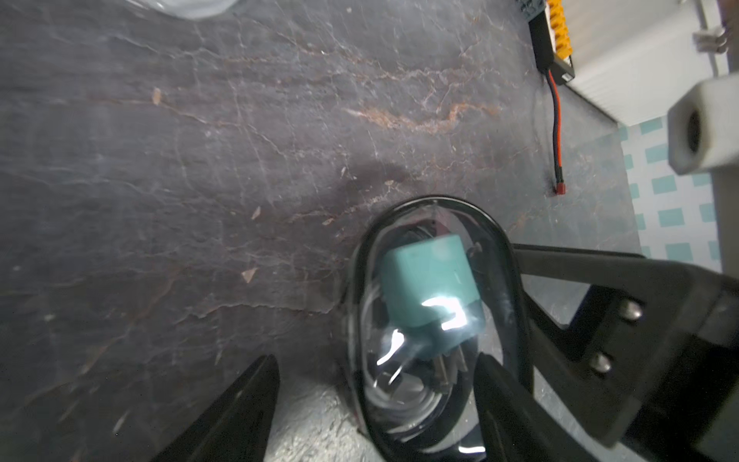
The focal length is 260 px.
Prompt: Report fingertip-to-teal cube charger at (430, 288) range. (Unit: centimeters) No need to be exact. Leave out the unit.
Response: 4

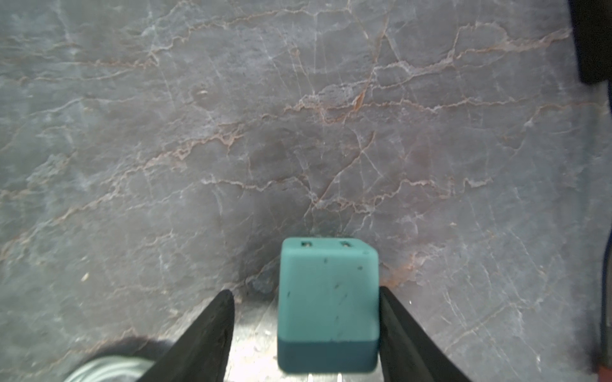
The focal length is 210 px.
Prompt: Report fingertip-to-teal cube charger at (327, 298) range. (Unit: centimeters) No need to be exact. Leave out the unit.
Response: 2

